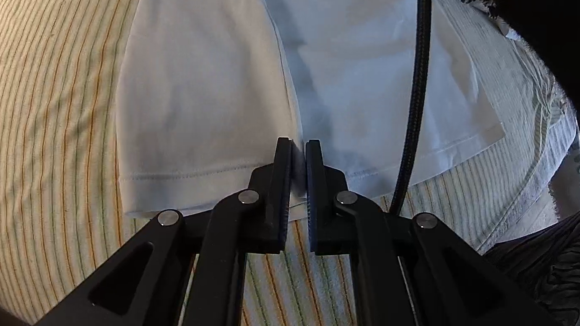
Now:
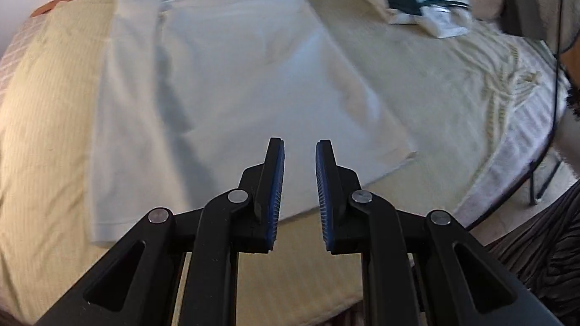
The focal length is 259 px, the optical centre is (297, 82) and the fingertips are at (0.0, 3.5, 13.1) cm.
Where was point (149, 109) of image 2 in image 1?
[246, 0]
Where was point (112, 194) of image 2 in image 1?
[167, 124]
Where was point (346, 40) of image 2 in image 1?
[444, 4]
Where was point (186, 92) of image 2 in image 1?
out of view
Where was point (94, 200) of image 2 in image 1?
[129, 130]
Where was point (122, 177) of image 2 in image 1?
[189, 95]
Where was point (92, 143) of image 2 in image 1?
[132, 30]
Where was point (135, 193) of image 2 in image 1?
[211, 126]
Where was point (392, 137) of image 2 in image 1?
[489, 114]
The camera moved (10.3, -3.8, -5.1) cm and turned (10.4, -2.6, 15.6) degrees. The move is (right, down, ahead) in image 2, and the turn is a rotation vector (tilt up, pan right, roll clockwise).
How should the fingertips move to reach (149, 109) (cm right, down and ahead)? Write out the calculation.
In image 1: (246, 0)
Lens distortion: too large to triangulate
Estimated depth: about 21.7 cm
Right of the camera: about -14.1 cm
Down from the camera: about 2.6 cm
From the fingertips = (right, down, depth) - fingertips = (-14.1, 2.6, 21.7) - (0.0, 3.5, 13.1) = (-14.1, -0.9, 8.6) cm
Between the fingers? no
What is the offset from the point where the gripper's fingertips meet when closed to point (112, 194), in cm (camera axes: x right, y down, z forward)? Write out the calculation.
In image 1: (167, 124)
Lens distortion: too large to triangulate
Estimated depth: about 15.2 cm
Right of the camera: about -14.8 cm
Down from the camera: about 9.0 cm
From the fingertips = (right, down, depth) - fingertips = (-14.8, 9.0, 15.2) - (0.0, 3.5, 13.1) = (-14.8, 5.5, 2.1) cm
Between the fingers? no
